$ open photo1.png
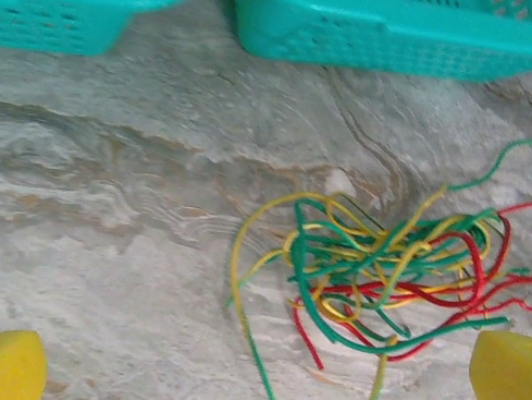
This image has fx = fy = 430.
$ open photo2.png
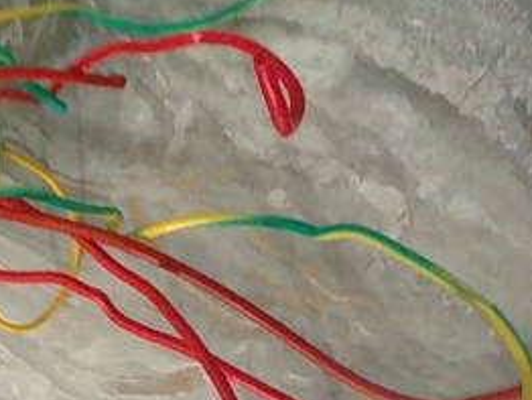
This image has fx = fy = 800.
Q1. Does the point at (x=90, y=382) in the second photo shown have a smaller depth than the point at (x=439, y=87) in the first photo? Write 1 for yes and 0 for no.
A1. 1

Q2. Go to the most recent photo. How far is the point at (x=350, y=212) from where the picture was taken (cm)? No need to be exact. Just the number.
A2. 20

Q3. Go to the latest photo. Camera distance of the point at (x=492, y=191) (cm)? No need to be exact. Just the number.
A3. 19

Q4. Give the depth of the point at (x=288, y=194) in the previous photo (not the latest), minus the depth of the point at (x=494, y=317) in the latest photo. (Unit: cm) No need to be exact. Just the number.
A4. 6

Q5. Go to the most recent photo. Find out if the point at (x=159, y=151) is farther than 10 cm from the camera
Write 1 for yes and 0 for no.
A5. 1

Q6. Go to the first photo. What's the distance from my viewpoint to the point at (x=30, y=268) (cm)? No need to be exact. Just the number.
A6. 20

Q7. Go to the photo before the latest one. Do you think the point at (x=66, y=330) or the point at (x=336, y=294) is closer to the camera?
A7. point at (x=66, y=330)

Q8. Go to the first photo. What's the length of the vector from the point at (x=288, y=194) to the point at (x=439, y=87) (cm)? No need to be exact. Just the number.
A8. 15

